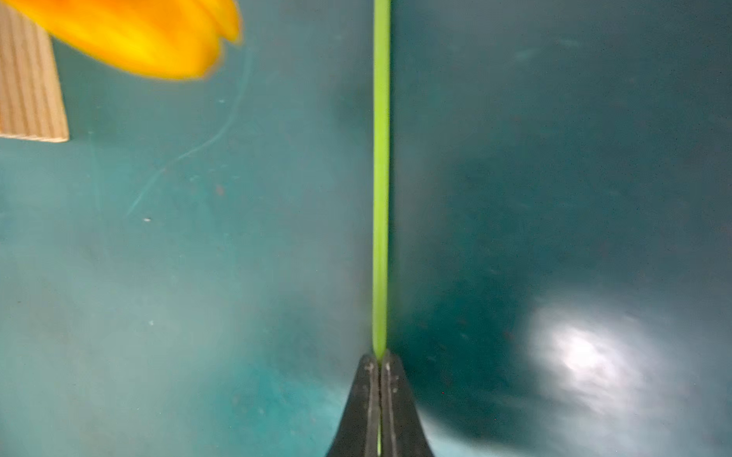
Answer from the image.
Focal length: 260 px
Prompt: Tell me the distance from the viewpoint to the spot at pixel (570, 319).
a. 112 mm
b. 74 mm
Response: b.

Prompt: In this picture, how far from the camera is the spot at pixel (159, 284)?
a. 137 mm
b. 66 mm
c. 590 mm
d. 284 mm
Response: a.

Prompt: Tell me the distance from the viewpoint to the spot at pixel (188, 189).
a. 121 mm
b. 65 mm
Response: a.

Prompt: Not the pixel distance, the real one: how far is the spot at pixel (110, 148) from the spot at pixel (159, 284)?
a. 146 mm
b. 303 mm
c. 70 mm
d. 34 mm
Response: c.

Prompt: Find the distance between the spot at pixel (88, 133) and the camera.
a. 142 mm
b. 101 mm
c. 72 mm
d. 51 mm
Response: a.

